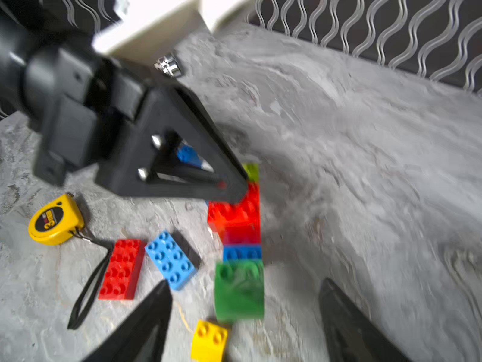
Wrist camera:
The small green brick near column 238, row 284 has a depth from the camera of 130 mm.
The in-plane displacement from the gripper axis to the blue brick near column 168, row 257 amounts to 96 mm left and 102 mm down.
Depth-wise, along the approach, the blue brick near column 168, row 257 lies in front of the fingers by 116 mm.
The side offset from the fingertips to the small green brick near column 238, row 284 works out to 6 mm left.
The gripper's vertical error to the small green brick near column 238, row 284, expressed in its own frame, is 27 mm down.
